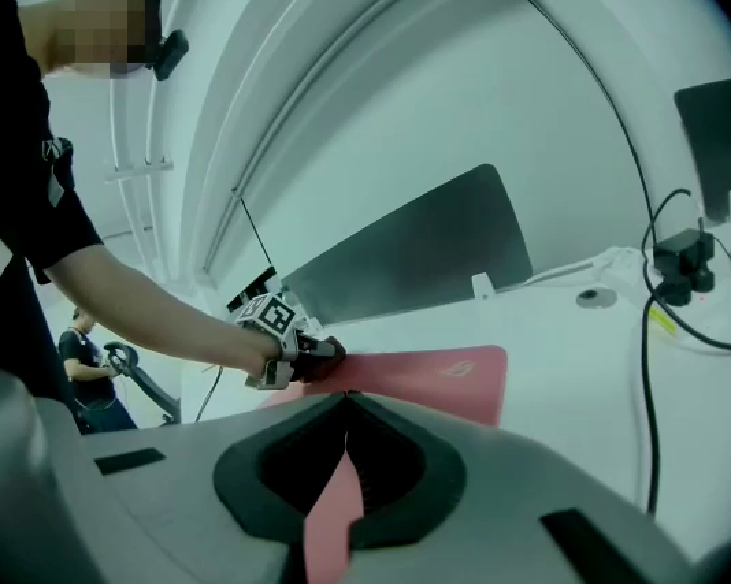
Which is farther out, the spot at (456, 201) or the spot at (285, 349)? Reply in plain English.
The spot at (456, 201) is deeper.
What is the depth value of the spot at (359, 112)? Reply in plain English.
0.624 m or so.
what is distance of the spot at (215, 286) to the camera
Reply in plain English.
Roughly 2.429 m.
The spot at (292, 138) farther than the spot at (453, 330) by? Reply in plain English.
Close to 0.461 m.
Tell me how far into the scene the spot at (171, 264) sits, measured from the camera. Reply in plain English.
I'd say 2.157 m.
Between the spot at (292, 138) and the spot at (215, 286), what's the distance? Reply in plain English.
Roughly 2.430 m.
